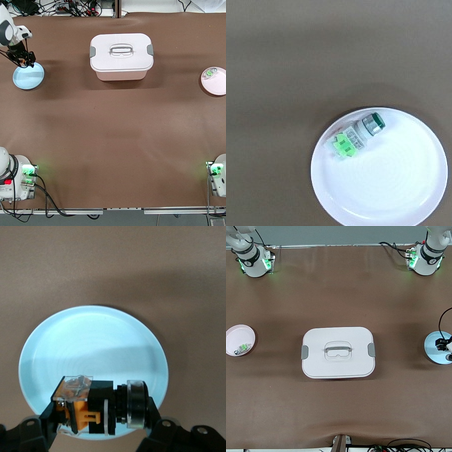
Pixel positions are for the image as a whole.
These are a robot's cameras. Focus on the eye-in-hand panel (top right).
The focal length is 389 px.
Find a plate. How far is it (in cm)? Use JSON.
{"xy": [388, 188], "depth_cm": 54.0}
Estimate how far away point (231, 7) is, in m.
0.502
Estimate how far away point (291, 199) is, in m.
0.553
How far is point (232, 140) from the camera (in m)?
0.539
